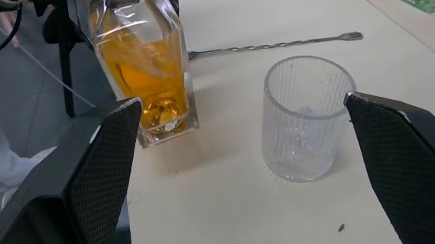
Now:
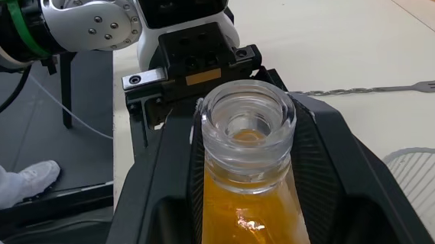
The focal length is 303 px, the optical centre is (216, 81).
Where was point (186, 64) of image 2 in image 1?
hidden
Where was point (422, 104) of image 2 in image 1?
[342, 48]
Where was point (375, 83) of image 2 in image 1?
[310, 37]
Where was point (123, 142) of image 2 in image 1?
hidden
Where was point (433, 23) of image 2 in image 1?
out of view
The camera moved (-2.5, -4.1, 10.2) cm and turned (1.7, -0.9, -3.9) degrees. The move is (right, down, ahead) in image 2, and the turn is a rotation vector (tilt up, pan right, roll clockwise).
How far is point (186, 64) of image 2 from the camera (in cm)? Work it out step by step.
Match in image 1: hidden, so can't triangulate
Depth by eye ~ 14.6 cm
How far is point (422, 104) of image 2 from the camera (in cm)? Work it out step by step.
Match in image 1: (342, 48)
Lens distortion: small
Corrected for the turn = (342, 48) rotated by (-1.7, 0.9, 3.9) degrees = (349, 66)
Parallax in x = 349 - 422 = -73 px
Pixels from centre = 349 - 216 = 133 px
Depth = (focal length * move right - pixels from centre * move ahead) / parallax = (303 * (-2.5) - 133 * 10.2) / (-73) = (-757.5 - 1356.6) / (-73) = -2114.1 / (-73) = 29.0 cm
